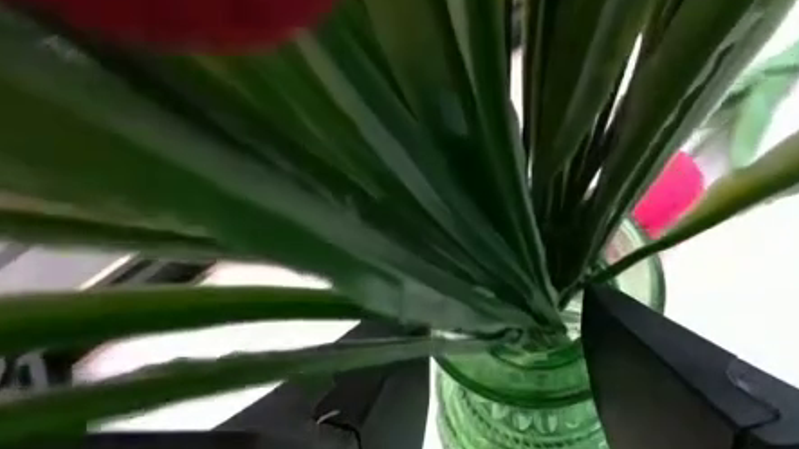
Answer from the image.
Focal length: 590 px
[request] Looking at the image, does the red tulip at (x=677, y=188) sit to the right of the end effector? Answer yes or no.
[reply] yes
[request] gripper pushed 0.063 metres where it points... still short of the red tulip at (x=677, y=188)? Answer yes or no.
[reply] yes
